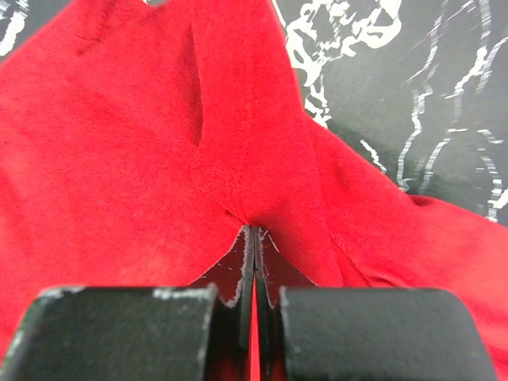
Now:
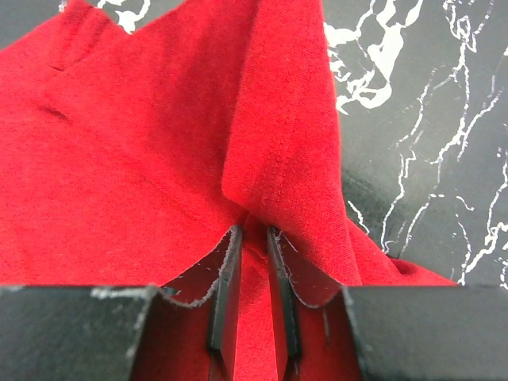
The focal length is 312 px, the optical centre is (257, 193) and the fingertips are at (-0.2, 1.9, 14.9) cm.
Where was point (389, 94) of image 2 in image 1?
[398, 29]
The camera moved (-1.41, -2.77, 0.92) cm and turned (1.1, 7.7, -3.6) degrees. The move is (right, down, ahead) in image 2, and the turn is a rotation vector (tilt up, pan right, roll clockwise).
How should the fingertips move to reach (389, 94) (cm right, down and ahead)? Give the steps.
In image 1: (398, 29)
Lens distortion: small
Corrected for the turn = (398, 29) rotated by (-1.1, -7.7, 3.6) degrees = (358, 52)
Disparity in y = 52 − 94 = -42 px
Pixels from centre = 52 − 193 = -141 px
Depth = (focal length × move down − pixels from centre × move ahead) / disparity = (312 × (-2.77) − (-141) × 0.92) / (-42) = (-864.24 − (-129.72)) / (-42) = -734.52 / (-42) = 17.5 cm
Right of the camera ≈ 7.5 cm
Down from the camera ≈ -5.7 cm
Offset = (right, down, depth) − fingertips = (7.5, -5.7, 17.5) − (-0.2, 1.9, 14.9) = (7.7, -7.6, 2.6) cm
Between the fingers? no
